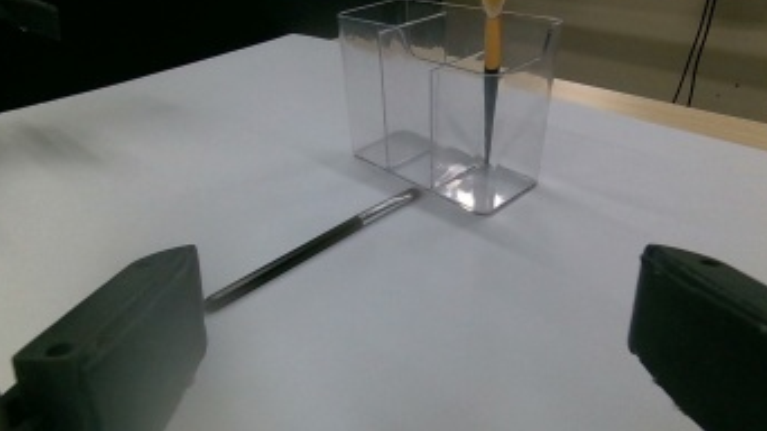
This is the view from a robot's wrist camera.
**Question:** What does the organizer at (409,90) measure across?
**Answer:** 13.3 centimetres

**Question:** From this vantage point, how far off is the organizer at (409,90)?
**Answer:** 28.6 centimetres

